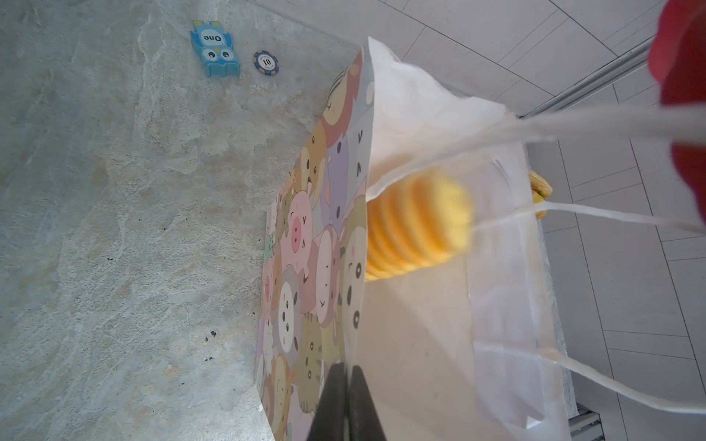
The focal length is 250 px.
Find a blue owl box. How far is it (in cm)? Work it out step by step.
Location: (211, 43)
Opposite edges: (205, 22), (222, 76)
Apparent size = sqrt((222 - 205)^2 + (76 - 22)^2) = 57 px
Real size ≈ 7.6 cm
Depth = focal length * real size / apparent size = 250 * 7.6 / 57 = 33.3 cm
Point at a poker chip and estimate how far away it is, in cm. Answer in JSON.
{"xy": [263, 58], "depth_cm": 39.4}
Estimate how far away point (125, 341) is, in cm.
25.9
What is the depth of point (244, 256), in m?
0.324
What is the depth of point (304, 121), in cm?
40.3
